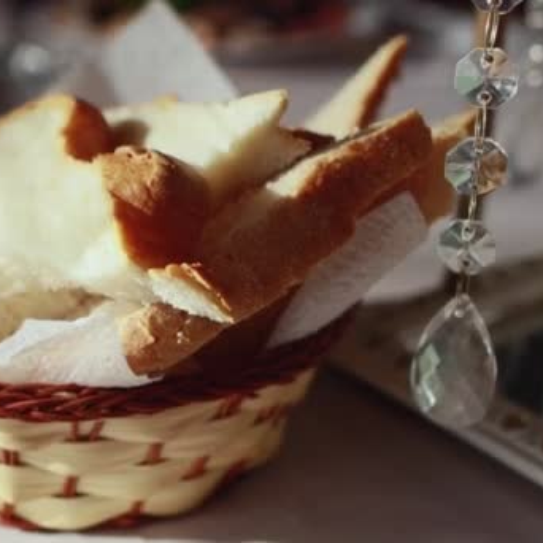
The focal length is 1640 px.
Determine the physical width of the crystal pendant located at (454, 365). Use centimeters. approximately 3.2 cm
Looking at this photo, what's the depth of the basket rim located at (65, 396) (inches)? approximately 23.6 in
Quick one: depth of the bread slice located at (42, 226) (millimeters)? approximately 662 mm
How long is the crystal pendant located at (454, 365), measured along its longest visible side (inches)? approximately 2.0 in
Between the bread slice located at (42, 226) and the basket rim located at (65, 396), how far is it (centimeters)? approximately 9.0 cm
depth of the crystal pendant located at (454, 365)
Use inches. approximately 25.2 in
